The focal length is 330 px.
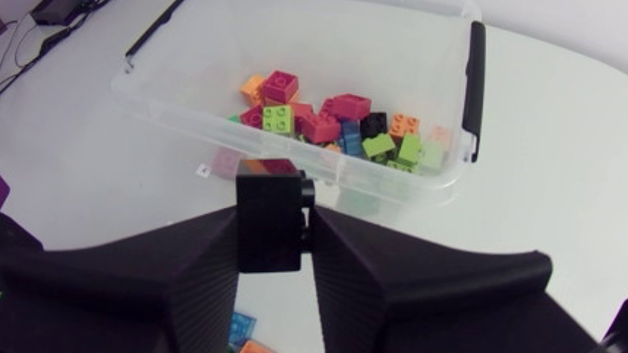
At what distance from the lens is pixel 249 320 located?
294mm

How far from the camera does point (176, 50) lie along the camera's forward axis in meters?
0.292

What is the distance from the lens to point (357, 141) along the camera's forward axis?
359mm

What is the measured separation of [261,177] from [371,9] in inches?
9.60

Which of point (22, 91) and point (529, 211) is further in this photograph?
point (22, 91)

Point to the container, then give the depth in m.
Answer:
(413, 40), 0.285 m

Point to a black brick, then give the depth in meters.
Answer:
[271,195], 0.101 meters

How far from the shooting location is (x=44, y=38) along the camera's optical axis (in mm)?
651

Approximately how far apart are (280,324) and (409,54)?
0.292 meters

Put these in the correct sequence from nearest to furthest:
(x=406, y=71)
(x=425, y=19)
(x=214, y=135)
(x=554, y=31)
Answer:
(x=214, y=135), (x=425, y=19), (x=406, y=71), (x=554, y=31)

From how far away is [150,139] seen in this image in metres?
0.429

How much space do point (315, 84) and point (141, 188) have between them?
26.1 centimetres

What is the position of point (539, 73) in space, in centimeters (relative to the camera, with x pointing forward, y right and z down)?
(40.0, 34.4, -13.6)

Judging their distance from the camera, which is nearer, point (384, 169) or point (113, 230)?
point (384, 169)

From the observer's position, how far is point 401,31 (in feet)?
0.929

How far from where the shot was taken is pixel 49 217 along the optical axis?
388 millimetres

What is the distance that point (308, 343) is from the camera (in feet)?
0.973

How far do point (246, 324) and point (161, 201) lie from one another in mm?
189

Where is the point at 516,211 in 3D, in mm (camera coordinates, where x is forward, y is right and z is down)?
(325, 227, 47)
